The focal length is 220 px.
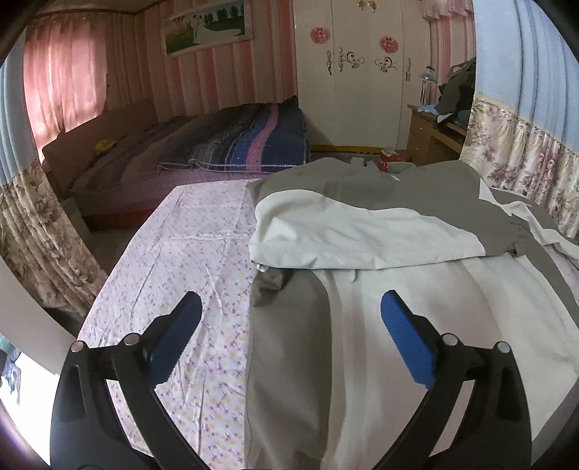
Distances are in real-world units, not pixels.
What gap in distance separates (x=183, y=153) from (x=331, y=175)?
1220 mm

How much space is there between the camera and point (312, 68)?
1.898m

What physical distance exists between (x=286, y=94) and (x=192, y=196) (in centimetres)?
280.1

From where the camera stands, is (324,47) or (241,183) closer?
(241,183)

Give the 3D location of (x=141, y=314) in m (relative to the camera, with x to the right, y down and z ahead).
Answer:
(-0.183, 0.102, 0.217)

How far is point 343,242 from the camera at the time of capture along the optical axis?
0.250 m

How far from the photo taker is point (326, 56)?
1.792 meters

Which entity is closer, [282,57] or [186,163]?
[186,163]

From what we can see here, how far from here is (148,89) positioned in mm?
2339

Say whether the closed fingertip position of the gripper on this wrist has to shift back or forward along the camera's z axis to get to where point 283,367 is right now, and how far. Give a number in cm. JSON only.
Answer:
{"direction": "forward", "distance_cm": 3.2}

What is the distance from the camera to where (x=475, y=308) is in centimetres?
17.5

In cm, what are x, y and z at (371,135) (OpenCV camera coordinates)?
(95.5, -113.9, 233.7)

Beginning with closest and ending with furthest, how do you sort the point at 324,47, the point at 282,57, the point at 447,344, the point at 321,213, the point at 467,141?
the point at 447,344
the point at 321,213
the point at 467,141
the point at 324,47
the point at 282,57

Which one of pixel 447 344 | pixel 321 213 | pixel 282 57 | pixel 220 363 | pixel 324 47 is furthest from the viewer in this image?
pixel 282 57

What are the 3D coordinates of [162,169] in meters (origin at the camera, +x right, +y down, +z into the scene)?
(-0.810, -0.401, 1.217)

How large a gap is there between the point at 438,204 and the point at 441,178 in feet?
0.370

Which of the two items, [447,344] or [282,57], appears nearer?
[447,344]

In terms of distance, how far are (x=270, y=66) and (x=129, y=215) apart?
8.003ft

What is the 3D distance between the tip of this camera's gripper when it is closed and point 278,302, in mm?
87

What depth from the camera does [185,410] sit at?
138mm

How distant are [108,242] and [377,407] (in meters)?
2.017

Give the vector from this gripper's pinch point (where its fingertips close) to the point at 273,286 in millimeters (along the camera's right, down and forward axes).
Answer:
(-17, 21, 96)

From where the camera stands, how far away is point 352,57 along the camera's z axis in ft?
5.809

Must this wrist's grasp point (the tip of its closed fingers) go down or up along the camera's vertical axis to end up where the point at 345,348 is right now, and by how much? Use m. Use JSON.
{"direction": "down", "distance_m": 0.071}

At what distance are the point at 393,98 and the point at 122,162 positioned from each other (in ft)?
9.130

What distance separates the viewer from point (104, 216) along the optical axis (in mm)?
1402

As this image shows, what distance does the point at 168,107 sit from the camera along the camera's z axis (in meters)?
2.615
